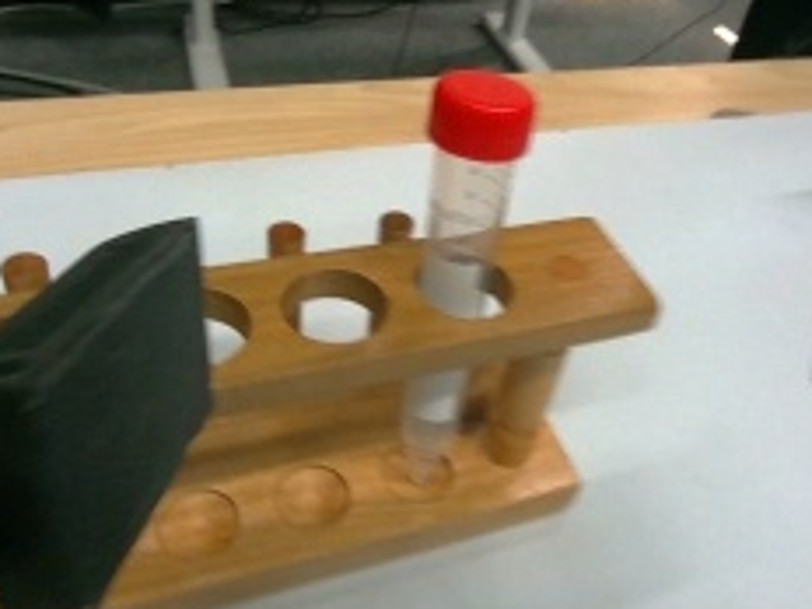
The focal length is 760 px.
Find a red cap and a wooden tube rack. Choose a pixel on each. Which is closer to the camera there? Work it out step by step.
Red cap: pixel (484, 110), depth ≈ 14.2 cm
Wooden tube rack: pixel (299, 505), depth ≈ 20.2 cm
Compare the depths: 14.2 < 20.2
Closer: red cap
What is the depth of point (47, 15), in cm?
169.6
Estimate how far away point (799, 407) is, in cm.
27.6
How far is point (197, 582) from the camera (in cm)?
18.3
